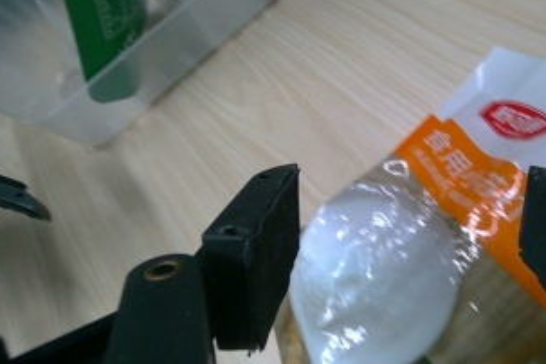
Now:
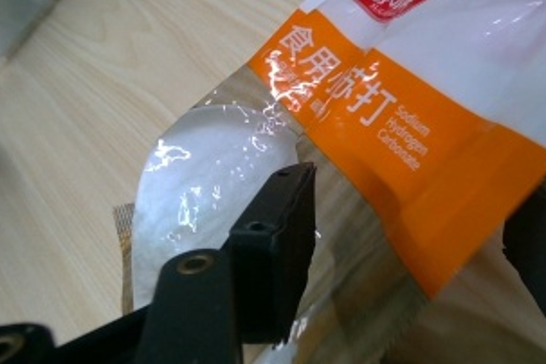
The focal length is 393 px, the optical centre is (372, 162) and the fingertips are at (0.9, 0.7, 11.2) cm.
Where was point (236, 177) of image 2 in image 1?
[393, 243]
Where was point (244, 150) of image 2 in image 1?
[399, 221]
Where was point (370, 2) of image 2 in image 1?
[492, 119]
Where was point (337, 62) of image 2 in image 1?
[469, 163]
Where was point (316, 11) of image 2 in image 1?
[451, 120]
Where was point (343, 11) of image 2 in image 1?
[471, 123]
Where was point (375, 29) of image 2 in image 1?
[500, 143]
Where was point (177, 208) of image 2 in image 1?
[343, 261]
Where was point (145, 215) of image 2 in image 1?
[313, 262]
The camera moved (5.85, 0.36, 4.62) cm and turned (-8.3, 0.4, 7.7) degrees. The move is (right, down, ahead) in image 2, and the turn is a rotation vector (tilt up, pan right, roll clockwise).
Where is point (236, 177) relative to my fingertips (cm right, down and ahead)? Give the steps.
Match in image 1: (393, 243)
Lens distortion: small
Without the rotation = (393, 243) rotated by (8.3, -0.4, -7.7) degrees = (397, 182)
Disparity in x = 397 - 236 = 161 px
Pixels from centre = 397 - 372 = 25 px
Depth = (focal length · move right - pixels from centre · move ahead) / disparity = (393 · 5.85 - 25 · 4.62) / 161 = (2299.05 - 115.5) / 161 = 2183.55 / 161 = 13.6 cm
Right of the camera = (x - centre x) · depth / focal length = (236 - 372) · 13.6 / 393 = -4.7 cm
Down from the camera = (y - centre y) · depth / focal length = (177 - 162) · 13.6 / 393 = 0.5 cm
Offset = (right, down, depth) - fingertips = (-4.7, 0.5, 13.6) - (0.9, 0.7, 11.2) = (-5.6, -0.2, 2.4) cm
Between the fingers? no
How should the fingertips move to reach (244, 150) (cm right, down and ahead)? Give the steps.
Match in image 1: (399, 221)
Lens distortion: small
Without the rotation = (399, 221) rotated by (8.3, -0.4, -7.7) degrees = (400, 160)
Disparity in x = 400 - 244 = 156 px
Pixels from centre = 400 - 372 = 28 px
Depth = (focal length · move right - pixels from centre · move ahead) / disparity = (393 · 5.85 - 28 · 4.62) / 156 = (2299.05 - 129.36) / 156 = 2169.69 / 156 = 13.9 cm
Right of the camera = (x - centre x) · depth / focal length = (244 - 372) · 13.9 / 393 = -4.5 cm
Down from the camera = (y - centre y) · depth / focal length = (150 - 162) · 13.9 / 393 = -0.4 cm
Offset = (right, down, depth) - fingertips = (-4.5, -0.4, 13.9) - (0.9, 0.7, 11.2) = (-5.4, -1.1, 2.7) cm
Between the fingers? no
